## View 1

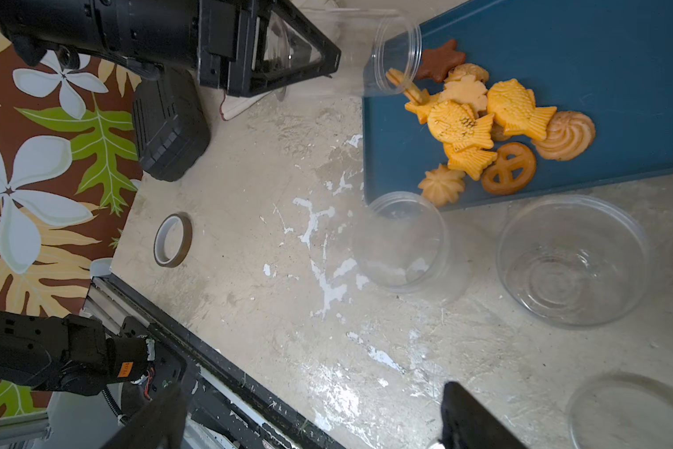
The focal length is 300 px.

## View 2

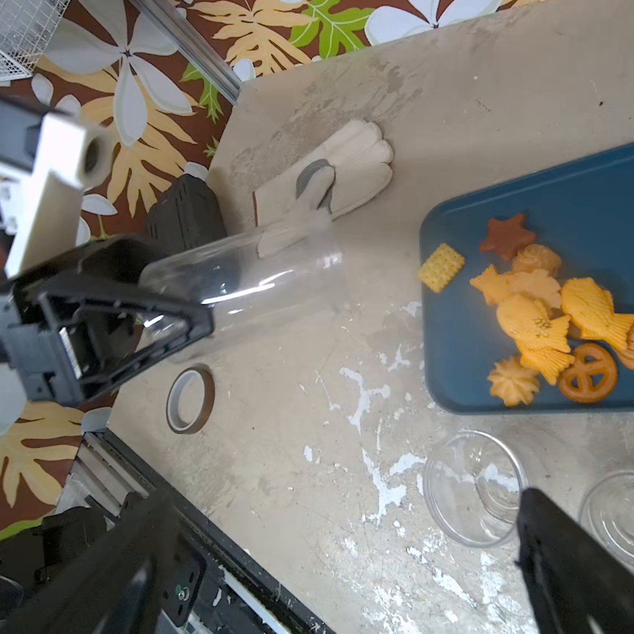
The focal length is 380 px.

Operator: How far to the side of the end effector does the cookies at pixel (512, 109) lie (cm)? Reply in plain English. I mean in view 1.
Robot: Roughly 17.5 centimetres right for the cookies at pixel (512, 109).
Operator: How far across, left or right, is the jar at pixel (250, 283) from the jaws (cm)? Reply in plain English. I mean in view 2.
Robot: It comes to 5.4 centimetres left.
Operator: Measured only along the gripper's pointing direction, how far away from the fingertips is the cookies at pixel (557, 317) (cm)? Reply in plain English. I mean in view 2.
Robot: It's 21.9 centimetres.
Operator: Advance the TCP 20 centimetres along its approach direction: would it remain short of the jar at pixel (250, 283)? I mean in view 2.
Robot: no
